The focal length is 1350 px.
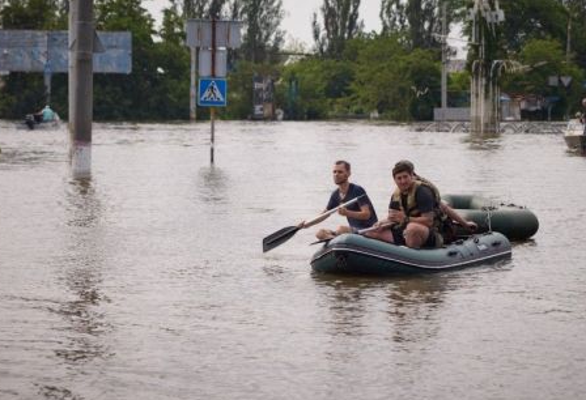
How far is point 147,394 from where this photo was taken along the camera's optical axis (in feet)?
26.9

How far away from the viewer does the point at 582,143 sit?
47002mm

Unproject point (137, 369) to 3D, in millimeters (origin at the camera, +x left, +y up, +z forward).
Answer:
(1032, -1128, 8964)

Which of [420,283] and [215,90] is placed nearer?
[420,283]

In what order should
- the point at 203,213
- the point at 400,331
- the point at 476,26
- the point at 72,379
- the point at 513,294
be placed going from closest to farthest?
1. the point at 72,379
2. the point at 400,331
3. the point at 513,294
4. the point at 203,213
5. the point at 476,26

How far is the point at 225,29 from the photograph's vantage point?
108ft

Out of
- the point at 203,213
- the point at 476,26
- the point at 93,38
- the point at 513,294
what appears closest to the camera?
the point at 513,294

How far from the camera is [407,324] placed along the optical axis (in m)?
10.9

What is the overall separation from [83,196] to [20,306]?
13.2 metres

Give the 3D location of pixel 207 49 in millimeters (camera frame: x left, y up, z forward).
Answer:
(2095, 3695, 32939)

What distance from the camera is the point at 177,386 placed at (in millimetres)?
8441

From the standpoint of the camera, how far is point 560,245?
17.3 m

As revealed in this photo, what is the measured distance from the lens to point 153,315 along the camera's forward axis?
1133 cm

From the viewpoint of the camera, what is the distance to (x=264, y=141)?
5778cm

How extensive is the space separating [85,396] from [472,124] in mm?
69540

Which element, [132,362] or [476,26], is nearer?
[132,362]

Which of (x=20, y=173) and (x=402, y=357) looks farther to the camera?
(x=20, y=173)

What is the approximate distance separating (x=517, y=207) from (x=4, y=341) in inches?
387

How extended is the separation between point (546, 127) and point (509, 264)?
65.2m

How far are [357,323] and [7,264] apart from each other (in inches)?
208

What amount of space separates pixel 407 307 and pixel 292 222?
27.3 feet

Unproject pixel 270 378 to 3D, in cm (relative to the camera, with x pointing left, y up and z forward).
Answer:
(15, -115, 871)

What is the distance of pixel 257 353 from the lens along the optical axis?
31.4 ft
